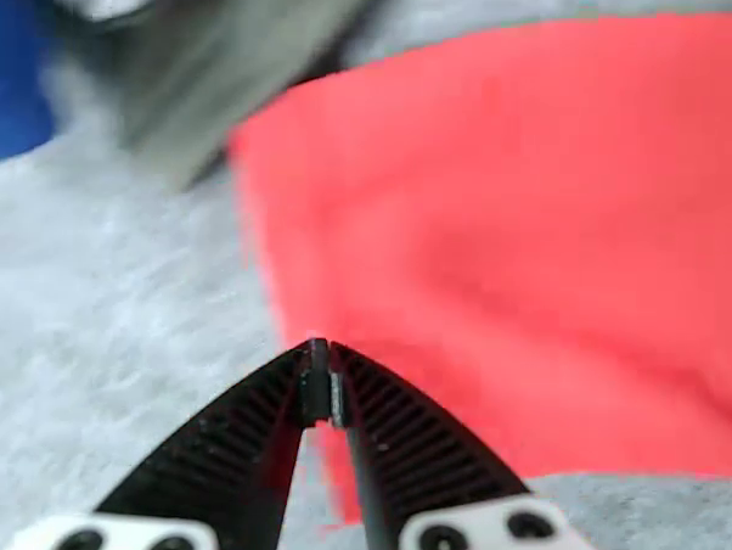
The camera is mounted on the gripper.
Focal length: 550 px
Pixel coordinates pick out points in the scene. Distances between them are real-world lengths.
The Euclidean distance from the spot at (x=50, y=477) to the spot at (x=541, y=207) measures 19.5 centimetres.
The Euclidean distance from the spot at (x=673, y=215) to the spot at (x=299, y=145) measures 10.9 centimetres.
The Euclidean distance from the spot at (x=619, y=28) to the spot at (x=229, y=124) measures 10.1 centimetres.
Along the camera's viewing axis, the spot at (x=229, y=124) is 14.1 centimetres out.
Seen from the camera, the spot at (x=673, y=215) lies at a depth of 16.3 centimetres.
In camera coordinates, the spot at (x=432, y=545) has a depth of 7.3 centimetres.
